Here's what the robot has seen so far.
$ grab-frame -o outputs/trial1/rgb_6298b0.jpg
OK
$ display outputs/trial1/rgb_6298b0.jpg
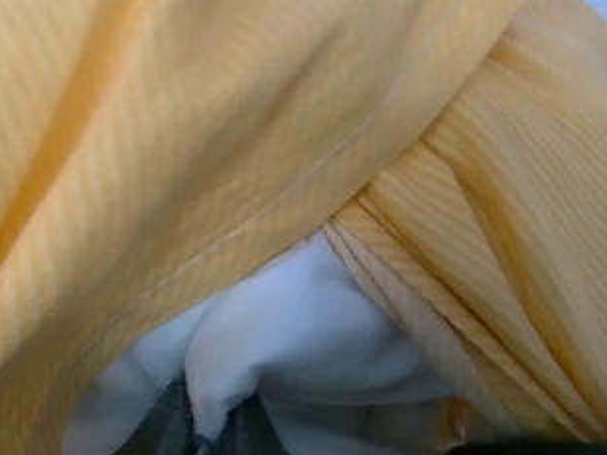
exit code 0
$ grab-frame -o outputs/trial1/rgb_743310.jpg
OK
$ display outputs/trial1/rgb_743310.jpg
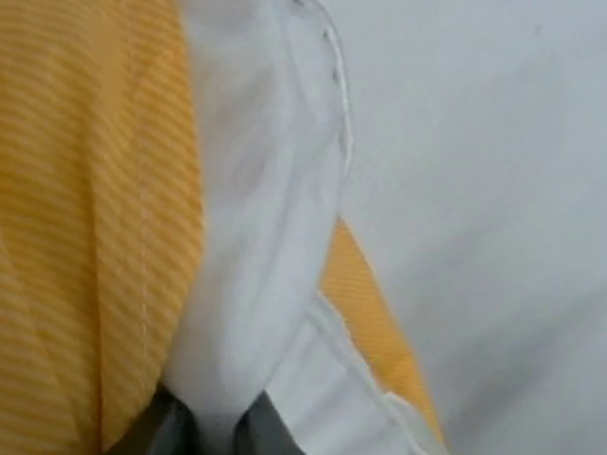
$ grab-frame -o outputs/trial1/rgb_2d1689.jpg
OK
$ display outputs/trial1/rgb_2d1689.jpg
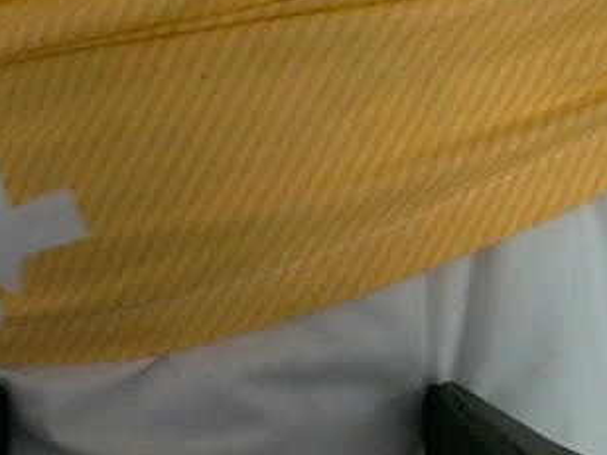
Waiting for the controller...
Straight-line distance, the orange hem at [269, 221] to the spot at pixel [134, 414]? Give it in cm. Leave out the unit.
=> 4
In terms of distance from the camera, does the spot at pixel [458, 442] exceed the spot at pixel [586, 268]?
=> No
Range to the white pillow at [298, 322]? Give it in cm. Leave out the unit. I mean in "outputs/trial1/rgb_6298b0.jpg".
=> 12
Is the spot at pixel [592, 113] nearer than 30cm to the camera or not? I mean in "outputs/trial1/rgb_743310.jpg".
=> No
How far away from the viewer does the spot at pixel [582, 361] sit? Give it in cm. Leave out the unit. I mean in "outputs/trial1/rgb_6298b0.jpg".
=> 12
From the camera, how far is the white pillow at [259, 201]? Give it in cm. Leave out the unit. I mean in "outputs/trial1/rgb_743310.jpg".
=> 14
